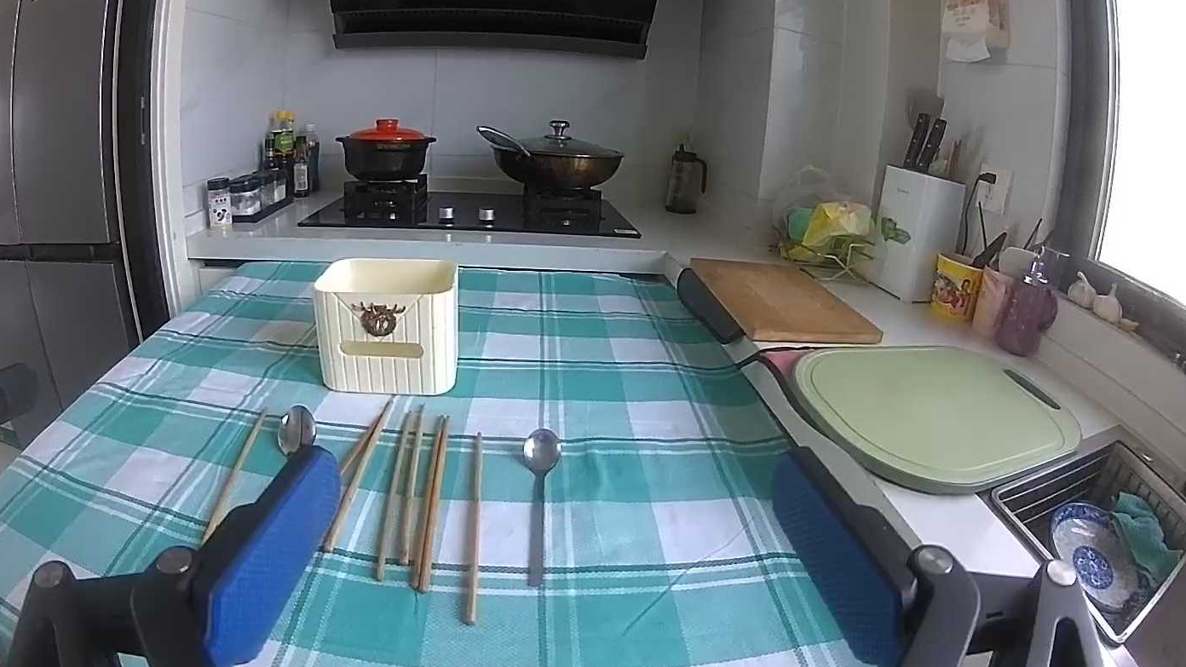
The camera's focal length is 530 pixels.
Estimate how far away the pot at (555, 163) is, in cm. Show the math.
True size ≈ 28.2 cm
Opposite edges: (496, 160), (616, 151)
Size in pixels = sqrt((616 - 496)^2 + (160 - 151)^2) = 120 px
Distance = focal length * true size / size in pixels = 530 * 28.2 / 120 = 124.5 cm
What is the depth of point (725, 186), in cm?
126.4
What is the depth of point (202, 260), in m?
0.97
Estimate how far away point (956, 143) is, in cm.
75.2
